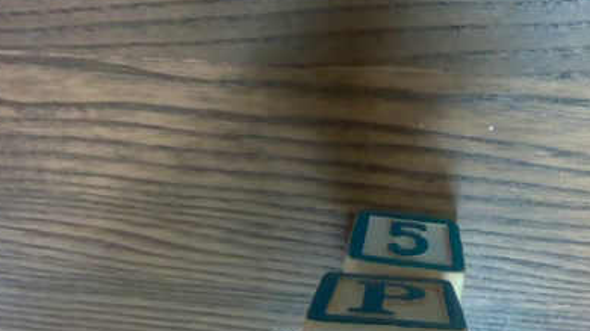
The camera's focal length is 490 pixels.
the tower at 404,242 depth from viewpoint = 4.9 inches
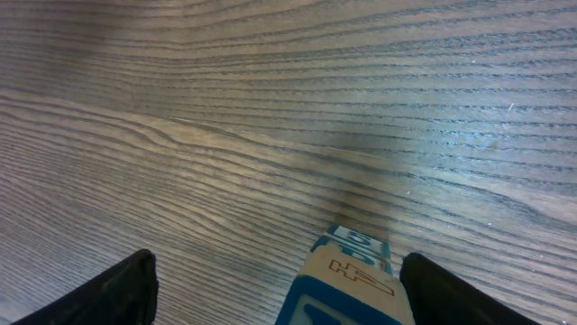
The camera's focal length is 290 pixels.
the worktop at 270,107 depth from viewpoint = 6.7 inches
